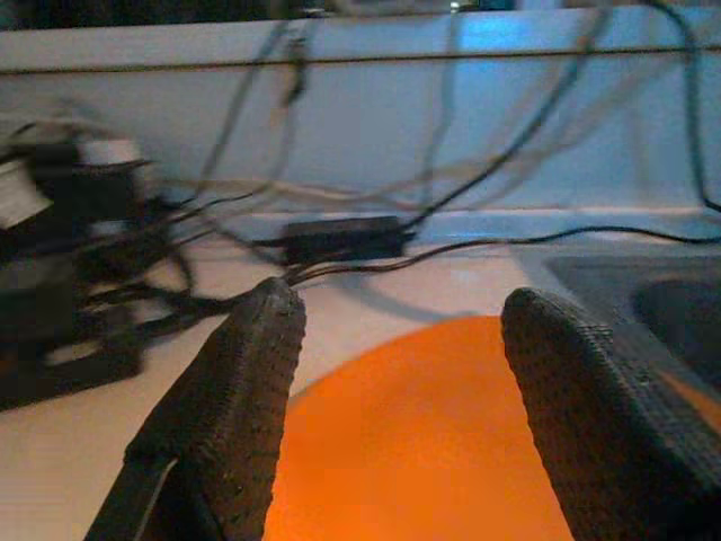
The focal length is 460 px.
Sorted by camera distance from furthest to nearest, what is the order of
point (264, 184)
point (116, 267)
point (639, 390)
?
point (264, 184), point (116, 267), point (639, 390)

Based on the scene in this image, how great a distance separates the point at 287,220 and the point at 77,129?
0.775 ft

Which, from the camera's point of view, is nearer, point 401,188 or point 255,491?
point 255,491

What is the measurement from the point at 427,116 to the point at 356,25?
0.111 metres

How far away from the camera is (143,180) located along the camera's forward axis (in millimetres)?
461

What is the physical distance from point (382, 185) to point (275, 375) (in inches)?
17.66

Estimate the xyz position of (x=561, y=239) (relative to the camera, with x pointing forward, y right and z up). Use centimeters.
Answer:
(52.1, 22.7, 4.1)

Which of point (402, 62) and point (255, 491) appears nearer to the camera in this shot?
point (255, 491)

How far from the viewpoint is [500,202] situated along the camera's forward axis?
1.700 ft

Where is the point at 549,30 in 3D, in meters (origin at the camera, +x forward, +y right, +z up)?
(0.418, 0.173, 0.227)

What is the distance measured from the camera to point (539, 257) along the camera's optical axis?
48.4 cm

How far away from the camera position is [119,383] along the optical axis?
29.2 cm

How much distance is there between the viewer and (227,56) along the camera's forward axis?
0.441 m

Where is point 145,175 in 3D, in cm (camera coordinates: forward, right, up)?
(47.0, -22.7, 10.4)

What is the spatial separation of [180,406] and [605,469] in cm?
6.1

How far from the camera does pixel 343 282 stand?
0.432m

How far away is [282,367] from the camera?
85 millimetres

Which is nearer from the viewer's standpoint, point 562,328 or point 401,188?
point 562,328

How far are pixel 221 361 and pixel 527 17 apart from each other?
463 millimetres

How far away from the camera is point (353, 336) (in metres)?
0.342

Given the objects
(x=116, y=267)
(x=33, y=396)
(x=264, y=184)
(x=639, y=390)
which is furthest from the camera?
(x=264, y=184)

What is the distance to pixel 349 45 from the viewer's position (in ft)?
1.422

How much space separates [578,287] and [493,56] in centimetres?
23.7
